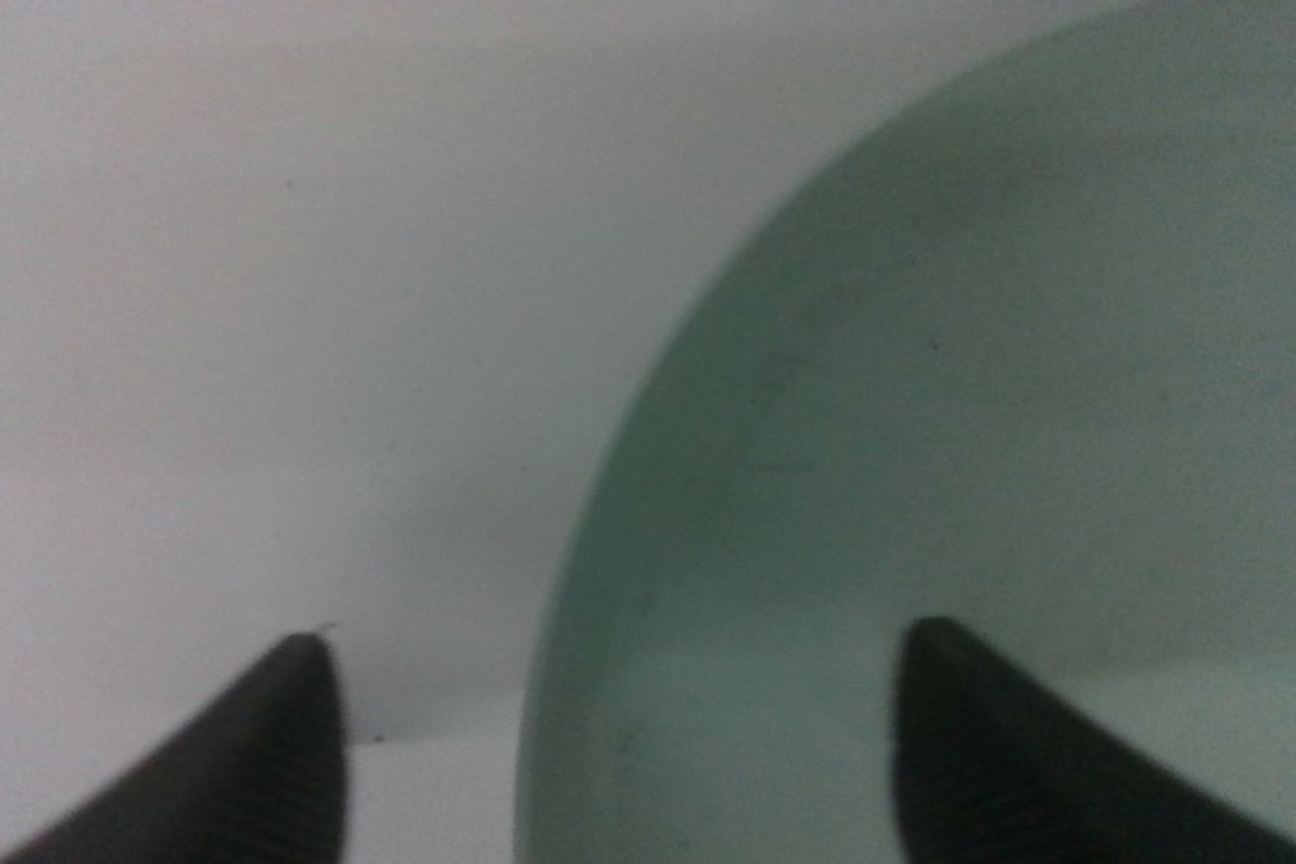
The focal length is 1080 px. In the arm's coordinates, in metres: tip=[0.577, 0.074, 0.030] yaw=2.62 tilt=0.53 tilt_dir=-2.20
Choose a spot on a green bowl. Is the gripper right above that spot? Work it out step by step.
Green bowl: at (990, 421)
Going straight down, the gripper lands at: (614, 685)
Offset right in the image ≈ 0.050 m
Offset up in the image ≈ 0.031 m
Image right, in the arm's axes = (cos(yaw), sin(yaw)) = (cos(2.62), sin(2.62)) = (-0.867, 0.498)
Image up, in the arm's axes = (-sin(yaw), cos(yaw)) = (-0.498, -0.867)
Move = offset right · image right + offset up · image up = 0.050 · (-0.867, 0.498) + 0.031 · (-0.498, -0.867) = (-0.059, -0.002) m
New position = tip + move = (0.577, 0.074) + (-0.059, -0.002) = (0.518, 0.072) m
Distance to move = √((-0.059)² + (-0.002)²) = 0.059 m
Lined up (within 0.02 m)? 0.059 ≥ 0.02, so no
